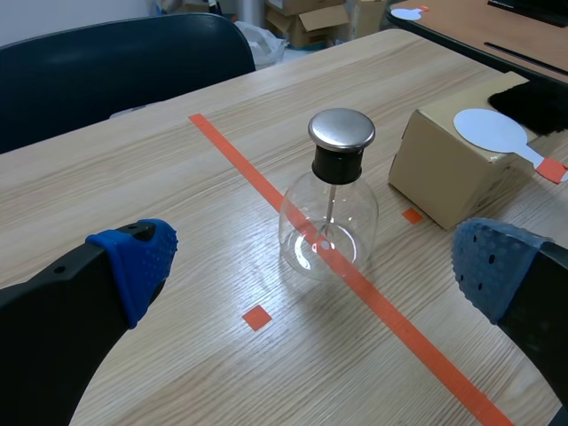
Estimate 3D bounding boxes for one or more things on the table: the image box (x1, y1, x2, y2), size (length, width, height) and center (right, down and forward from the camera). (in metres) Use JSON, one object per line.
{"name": "clear glass bottle", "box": [279, 108, 379, 280], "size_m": [0.077, 0.062, 0.154], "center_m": [0.040, -0.003, 0.302]}

